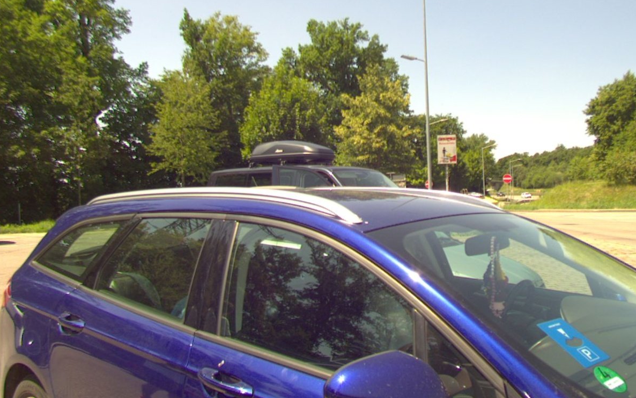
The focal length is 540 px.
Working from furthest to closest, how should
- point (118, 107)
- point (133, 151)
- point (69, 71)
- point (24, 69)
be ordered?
point (133, 151) → point (118, 107) → point (69, 71) → point (24, 69)

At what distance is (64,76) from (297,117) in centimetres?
1346

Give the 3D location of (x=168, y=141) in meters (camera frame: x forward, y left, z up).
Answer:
(33.35, 9.10, 3.45)

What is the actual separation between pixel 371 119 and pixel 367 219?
71.9 ft

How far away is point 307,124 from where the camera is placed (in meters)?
34.9

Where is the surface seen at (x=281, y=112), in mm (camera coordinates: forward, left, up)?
(34758, 2338, 5432)

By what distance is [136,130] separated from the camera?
37.4m

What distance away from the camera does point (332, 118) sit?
68648 mm

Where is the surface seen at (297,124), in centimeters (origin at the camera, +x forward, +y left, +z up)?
(3461, 129, 468)

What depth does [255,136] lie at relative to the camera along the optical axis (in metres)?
35.2

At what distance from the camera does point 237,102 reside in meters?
50.3

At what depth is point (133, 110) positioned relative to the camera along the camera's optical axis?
1559 inches

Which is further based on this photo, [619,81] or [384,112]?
[619,81]

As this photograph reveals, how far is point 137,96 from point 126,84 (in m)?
1.95

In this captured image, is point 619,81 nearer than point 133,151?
No

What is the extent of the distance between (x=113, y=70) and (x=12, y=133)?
42.1 ft

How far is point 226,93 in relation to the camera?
45217 mm

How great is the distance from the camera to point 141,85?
43974mm

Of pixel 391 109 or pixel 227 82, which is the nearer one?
pixel 391 109

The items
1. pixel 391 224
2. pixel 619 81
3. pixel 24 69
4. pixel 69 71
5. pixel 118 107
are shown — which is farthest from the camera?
pixel 619 81

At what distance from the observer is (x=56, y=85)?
1121 inches

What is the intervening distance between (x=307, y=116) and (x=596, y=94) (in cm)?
3099

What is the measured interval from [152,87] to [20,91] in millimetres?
22701
